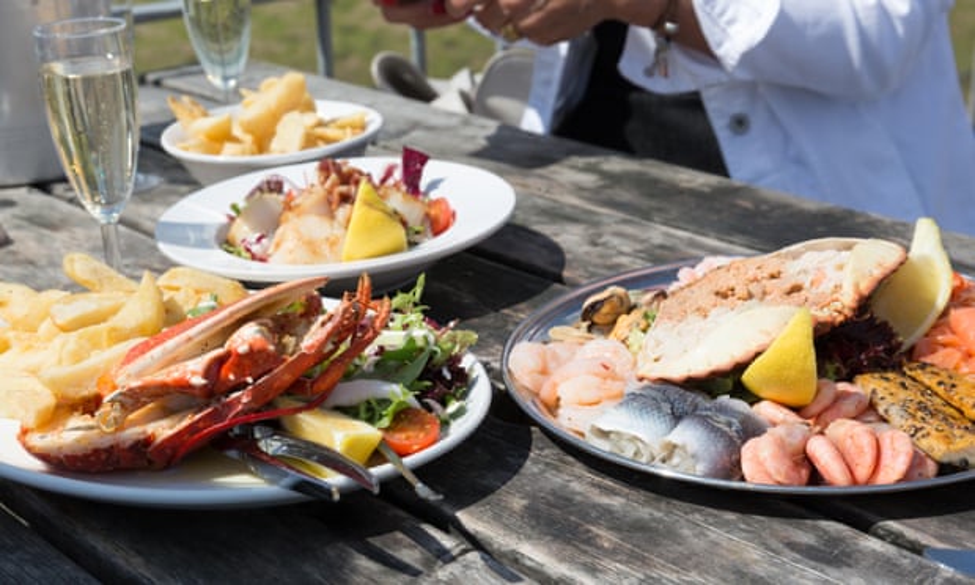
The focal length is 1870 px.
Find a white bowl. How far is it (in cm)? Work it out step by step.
Position in the image: (269, 161)
Edges: (173, 156), (381, 126)
Apparent size = sqrt((381 - 173)^2 + (156 - 126)^2) = 210 px
True size: about 16.0 cm
Depth = focal length * true size / apparent size = 1870 * 16.0 / 210 = 142.5 cm
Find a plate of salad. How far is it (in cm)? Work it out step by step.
Position in the image: (395, 269)
Edges: (156, 238), (515, 200)
Apparent size = sqrt((515 - 156)^2 + (238 - 200)^2) = 361 px
True size: about 24.7 cm
Depth = focal length * true size / apparent size = 1870 * 24.7 / 361 = 127.9 cm
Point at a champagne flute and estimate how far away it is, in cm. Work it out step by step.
Position in the image: (93, 115)
Edges: (77, 21), (118, 269)
Apparent size = sqrt((118 - 77)^2 + (269 - 21)^2) = 251 px
True size: about 16.1 cm
Depth = focal length * true size / apparent size = 1870 * 16.1 / 251 = 119.9 cm
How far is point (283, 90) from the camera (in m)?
1.457
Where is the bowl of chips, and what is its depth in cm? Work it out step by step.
Position in the image: (266, 131)
Edges: (161, 140), (381, 118)
Apparent size = sqrt((381 - 161)^2 + (140 - 118)^2) = 221 px
True size: about 17.2 cm
Depth = focal length * true size / apparent size = 1870 * 17.2 / 221 = 145.5 cm
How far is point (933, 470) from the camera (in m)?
0.945
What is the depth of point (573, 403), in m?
1.008
